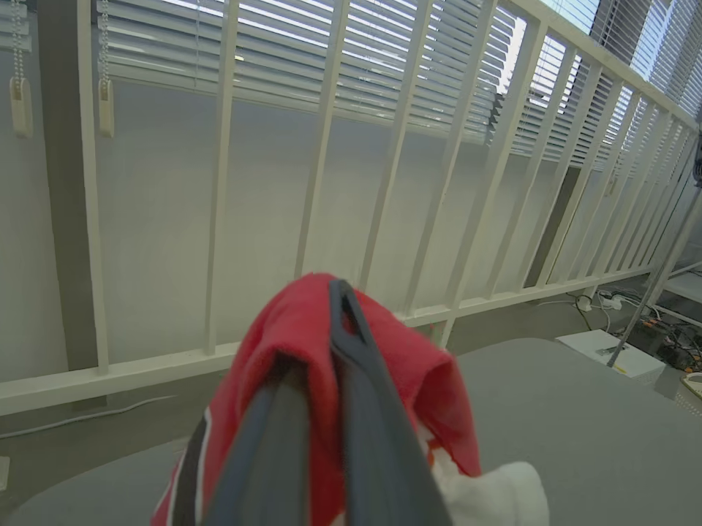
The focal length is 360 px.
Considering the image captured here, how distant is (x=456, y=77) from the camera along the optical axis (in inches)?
31.67

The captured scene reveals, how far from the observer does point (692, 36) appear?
1.66m

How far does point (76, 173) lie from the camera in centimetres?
59.0

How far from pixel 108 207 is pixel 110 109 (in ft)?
0.84

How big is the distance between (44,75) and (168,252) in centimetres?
40.9

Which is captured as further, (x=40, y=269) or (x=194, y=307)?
(x=194, y=307)

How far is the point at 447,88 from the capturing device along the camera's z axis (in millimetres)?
801

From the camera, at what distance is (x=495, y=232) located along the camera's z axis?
1.22m

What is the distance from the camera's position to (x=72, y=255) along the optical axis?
2.092ft

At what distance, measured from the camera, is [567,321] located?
1649 millimetres

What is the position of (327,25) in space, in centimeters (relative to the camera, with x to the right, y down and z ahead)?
(-4.1, -41.7, 61.7)

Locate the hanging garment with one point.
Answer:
(276, 322)

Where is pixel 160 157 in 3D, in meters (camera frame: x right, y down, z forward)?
(-0.391, -0.218, 0.695)

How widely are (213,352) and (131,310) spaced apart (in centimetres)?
27.4

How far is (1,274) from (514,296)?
1438mm

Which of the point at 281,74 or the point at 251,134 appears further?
the point at 251,134

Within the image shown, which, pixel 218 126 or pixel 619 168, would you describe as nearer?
pixel 218 126

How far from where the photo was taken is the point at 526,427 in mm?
509
